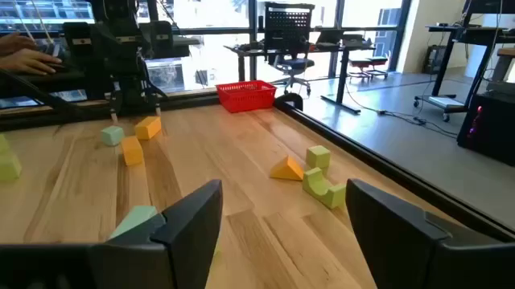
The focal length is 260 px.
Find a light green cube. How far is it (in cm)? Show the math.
Pixel: (317, 152)
Edges: (306, 156), (329, 156)
Size in pixels = 329 - 306 = 23 px
Actual size ≈ 4.0 cm
Distance from the camera = focal length * actual size / size in pixels = 260 * 4.0 / 23 = 45.2 cm
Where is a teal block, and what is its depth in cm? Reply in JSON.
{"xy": [113, 135], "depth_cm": 52.4}
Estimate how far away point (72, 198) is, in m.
0.374
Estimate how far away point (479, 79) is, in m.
2.668
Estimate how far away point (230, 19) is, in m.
3.848
